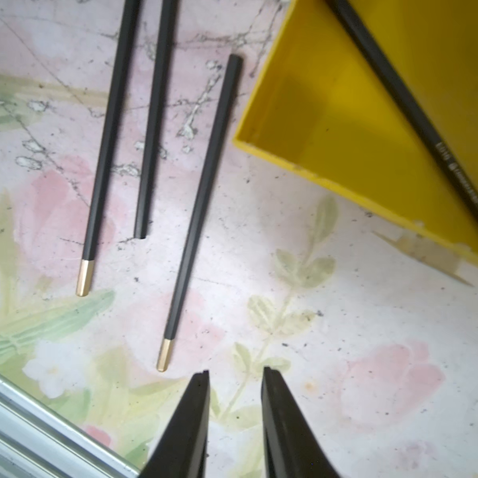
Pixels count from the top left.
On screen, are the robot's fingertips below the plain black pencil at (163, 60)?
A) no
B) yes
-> B
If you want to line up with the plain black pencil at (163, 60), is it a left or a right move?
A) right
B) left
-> B
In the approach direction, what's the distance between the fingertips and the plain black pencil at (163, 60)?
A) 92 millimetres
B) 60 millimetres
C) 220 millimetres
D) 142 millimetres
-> A
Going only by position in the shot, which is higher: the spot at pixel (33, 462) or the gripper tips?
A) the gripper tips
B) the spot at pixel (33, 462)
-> A
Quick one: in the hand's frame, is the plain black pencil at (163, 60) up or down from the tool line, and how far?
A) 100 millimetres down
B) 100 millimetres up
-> B
